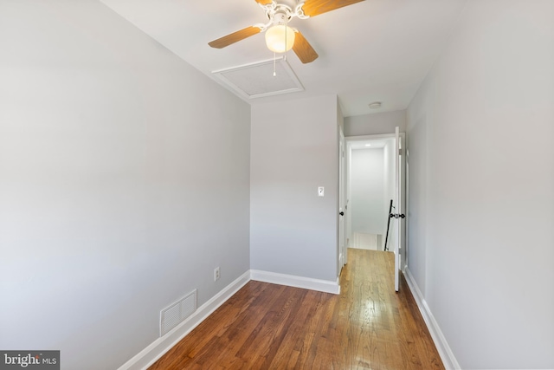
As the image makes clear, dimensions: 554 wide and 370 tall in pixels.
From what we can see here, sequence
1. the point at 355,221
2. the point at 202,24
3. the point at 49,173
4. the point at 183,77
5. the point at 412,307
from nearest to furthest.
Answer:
the point at 49,173, the point at 202,24, the point at 183,77, the point at 412,307, the point at 355,221

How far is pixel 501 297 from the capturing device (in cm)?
102

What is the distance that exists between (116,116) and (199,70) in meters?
0.99

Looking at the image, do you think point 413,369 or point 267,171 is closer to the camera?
point 413,369

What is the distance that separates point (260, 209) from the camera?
10.0 ft

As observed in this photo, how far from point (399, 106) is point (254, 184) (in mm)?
2291

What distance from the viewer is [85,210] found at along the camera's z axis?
1.27m

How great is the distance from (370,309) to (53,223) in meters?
2.70

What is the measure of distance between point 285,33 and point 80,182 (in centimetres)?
141

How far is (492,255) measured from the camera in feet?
3.59

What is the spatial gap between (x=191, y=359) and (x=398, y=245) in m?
2.38

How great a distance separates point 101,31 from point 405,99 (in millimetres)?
3084

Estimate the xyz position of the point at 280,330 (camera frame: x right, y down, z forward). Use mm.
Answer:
(36, 1332, 2021)

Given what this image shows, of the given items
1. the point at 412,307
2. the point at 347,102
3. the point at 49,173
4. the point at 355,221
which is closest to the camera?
the point at 49,173

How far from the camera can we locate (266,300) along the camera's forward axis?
2535mm

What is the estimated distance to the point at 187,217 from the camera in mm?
2004

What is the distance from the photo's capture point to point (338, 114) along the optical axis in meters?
2.79

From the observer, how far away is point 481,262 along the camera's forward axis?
120cm

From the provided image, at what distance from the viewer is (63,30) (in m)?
1.19

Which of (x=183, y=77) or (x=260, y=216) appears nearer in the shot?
(x=183, y=77)

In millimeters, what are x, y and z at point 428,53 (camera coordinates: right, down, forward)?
(1245, -1078, 1809)

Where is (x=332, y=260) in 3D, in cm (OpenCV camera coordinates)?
(68, 92, 271)

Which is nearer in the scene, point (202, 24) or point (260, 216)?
point (202, 24)
